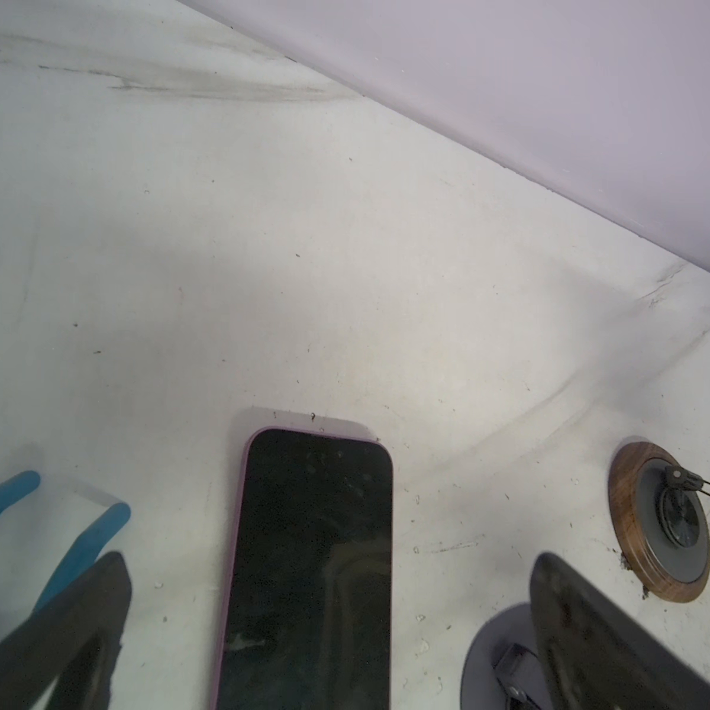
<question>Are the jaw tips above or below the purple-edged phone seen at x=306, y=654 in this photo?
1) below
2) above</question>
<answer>2)</answer>
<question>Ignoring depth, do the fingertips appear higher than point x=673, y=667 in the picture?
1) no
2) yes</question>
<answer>2)</answer>
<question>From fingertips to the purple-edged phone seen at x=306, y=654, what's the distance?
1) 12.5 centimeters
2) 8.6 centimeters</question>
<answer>2)</answer>
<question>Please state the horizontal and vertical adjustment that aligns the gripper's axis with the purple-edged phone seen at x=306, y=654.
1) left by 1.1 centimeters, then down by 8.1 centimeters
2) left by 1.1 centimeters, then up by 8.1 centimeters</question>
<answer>1)</answer>
